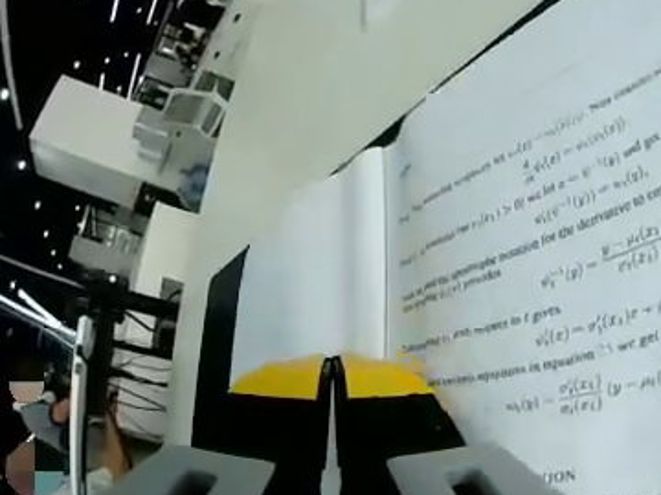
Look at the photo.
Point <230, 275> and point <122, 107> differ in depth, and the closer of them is point <230, 275>.
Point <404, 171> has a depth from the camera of 13.9 cm.
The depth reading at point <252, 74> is 56.2 cm.
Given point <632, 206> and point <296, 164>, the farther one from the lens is point <296, 164>.
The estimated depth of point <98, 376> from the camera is 45.0 cm.
